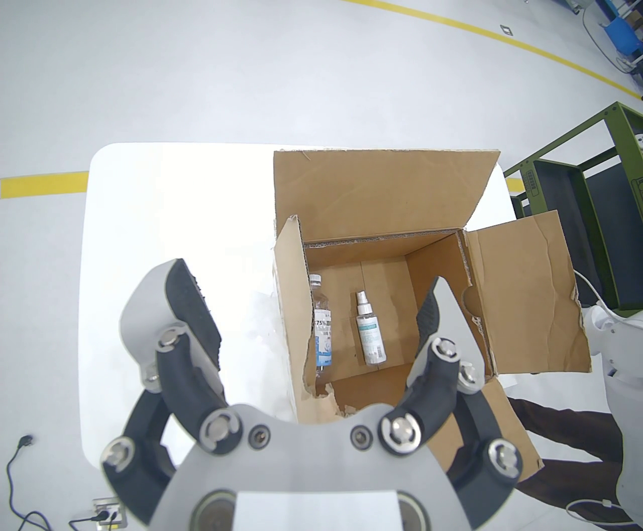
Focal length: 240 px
Between pixel [490, 253] and pixel [447, 348], the one more in the foreground is pixel [447, 348].
Pixel [406, 165] appears at a camera distance of 10.9 inches.
Of pixel [207, 91] and pixel [145, 165], the lower depth value goes to pixel [145, 165].
From the viewpoint of this photo, pixel [500, 263] is 14.0 inches away.
The z-distance from the camera to pixel [226, 29] is 51.6 inches.
Pixel [207, 91] lies at a distance from pixel [145, 165] of about 42.0 inches.
